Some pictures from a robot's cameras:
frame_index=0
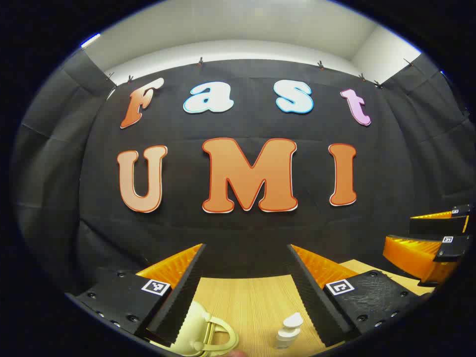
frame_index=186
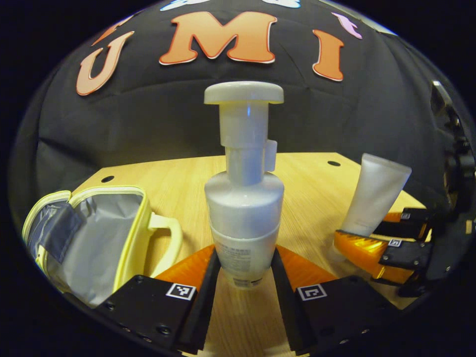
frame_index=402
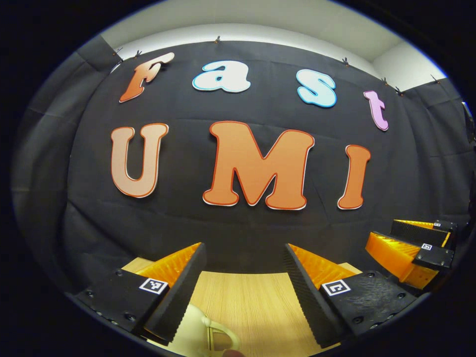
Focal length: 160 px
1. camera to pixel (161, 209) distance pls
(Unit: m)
about 0.533 meters
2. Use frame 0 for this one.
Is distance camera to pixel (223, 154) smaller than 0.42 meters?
no
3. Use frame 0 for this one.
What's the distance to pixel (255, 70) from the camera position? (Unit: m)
about 0.687 meters
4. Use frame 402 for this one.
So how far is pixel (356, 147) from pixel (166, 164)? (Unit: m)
about 0.720 meters
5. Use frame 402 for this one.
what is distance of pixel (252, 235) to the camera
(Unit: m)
about 0.546 meters
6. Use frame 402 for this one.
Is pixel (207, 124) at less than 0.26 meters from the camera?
no
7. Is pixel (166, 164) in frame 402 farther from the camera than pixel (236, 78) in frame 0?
no
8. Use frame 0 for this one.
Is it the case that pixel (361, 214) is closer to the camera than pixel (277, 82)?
yes
